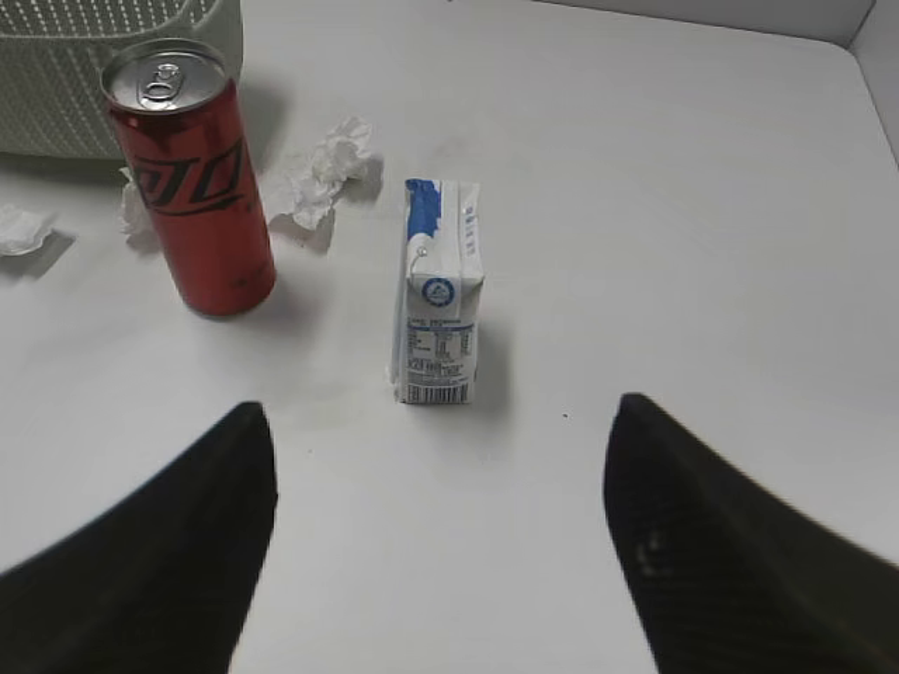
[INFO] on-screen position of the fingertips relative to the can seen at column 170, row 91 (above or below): Below
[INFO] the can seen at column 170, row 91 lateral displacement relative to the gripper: Left: 11 centimeters
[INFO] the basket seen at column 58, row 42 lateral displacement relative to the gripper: Left: 20 centimeters
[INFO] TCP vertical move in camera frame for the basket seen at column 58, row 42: Up
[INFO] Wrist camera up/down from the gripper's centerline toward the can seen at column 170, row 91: Up
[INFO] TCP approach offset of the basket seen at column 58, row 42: 29 centimeters
